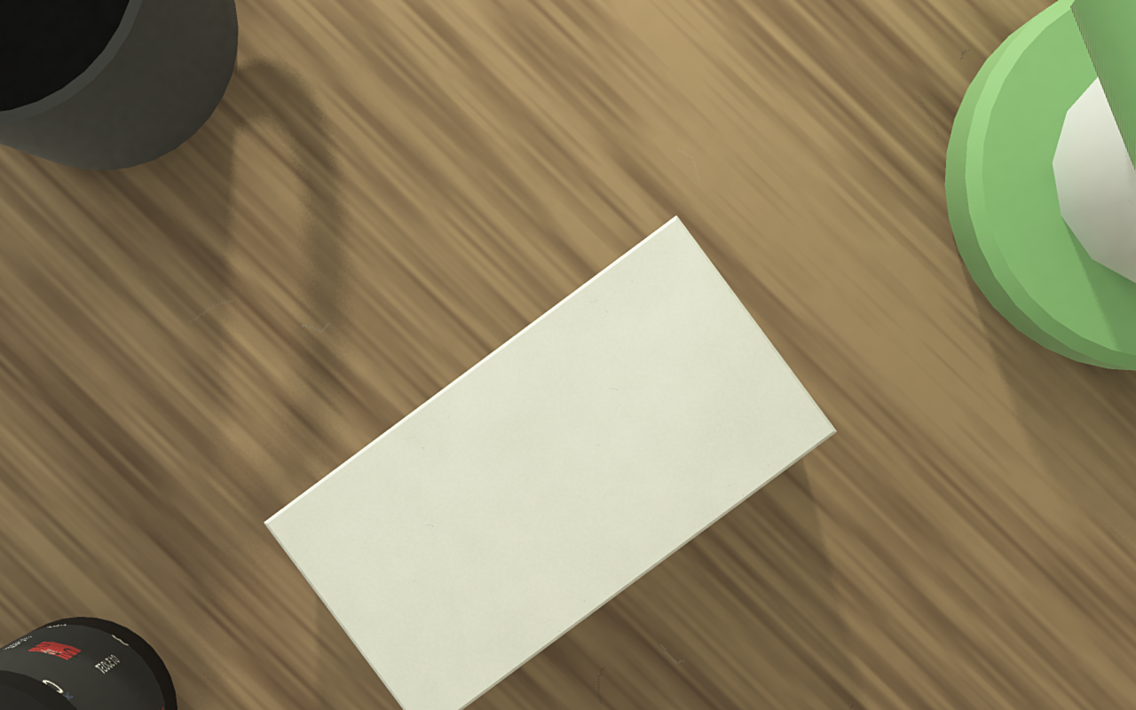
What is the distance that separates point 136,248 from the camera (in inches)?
20.97

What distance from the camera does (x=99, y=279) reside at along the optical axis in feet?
1.75

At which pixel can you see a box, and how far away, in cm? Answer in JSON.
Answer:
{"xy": [551, 475], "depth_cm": 44.2}

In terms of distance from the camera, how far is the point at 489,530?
17.43 inches

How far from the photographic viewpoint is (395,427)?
1.452 ft

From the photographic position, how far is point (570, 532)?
443 mm

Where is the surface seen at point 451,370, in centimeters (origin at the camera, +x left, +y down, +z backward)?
(3.7, 0.5, -53.3)

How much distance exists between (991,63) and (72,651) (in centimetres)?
32.3

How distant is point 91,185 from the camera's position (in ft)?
1.75

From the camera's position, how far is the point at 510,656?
44.3 centimetres

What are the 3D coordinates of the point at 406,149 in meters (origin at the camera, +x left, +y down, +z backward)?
(0.051, -0.065, -0.532)

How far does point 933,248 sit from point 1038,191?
0.04 m

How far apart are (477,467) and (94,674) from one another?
0.430 feet

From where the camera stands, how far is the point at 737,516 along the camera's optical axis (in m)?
0.53

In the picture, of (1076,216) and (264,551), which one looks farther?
(264,551)

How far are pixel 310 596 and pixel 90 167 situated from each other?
5.92 inches

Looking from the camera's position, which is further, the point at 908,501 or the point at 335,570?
the point at 908,501
